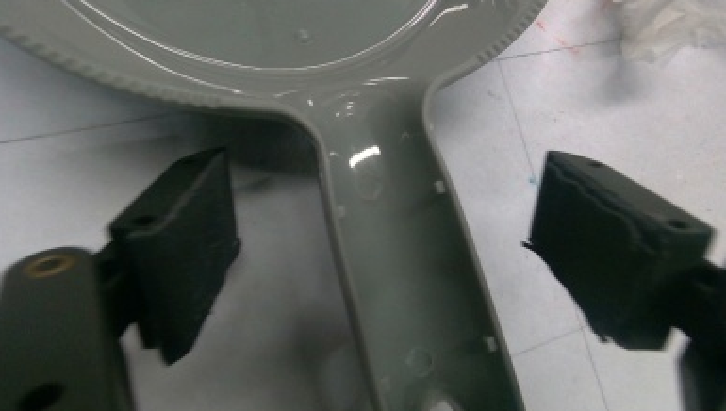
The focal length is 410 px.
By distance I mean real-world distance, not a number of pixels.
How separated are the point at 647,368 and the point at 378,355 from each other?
0.351ft

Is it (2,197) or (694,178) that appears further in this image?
(694,178)

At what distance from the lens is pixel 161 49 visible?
108mm

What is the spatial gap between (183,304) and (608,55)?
158 mm

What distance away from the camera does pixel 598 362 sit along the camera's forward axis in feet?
0.418

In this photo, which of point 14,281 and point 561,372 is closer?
point 14,281

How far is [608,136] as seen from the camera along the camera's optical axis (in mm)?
142

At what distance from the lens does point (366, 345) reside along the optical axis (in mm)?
79

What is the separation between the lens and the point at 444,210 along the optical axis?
92mm

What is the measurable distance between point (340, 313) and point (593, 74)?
120mm

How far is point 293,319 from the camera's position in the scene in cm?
10.7

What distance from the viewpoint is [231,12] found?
11.5 centimetres

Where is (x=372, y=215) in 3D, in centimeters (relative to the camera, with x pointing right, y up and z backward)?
(0.2, -0.2, -9.1)

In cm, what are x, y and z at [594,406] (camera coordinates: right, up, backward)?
(7.1, -6.2, -12.4)

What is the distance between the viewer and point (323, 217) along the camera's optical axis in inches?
4.45

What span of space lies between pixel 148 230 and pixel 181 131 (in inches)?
1.95

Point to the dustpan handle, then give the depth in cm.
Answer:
(404,270), 8.7 cm

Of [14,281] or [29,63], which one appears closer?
[14,281]
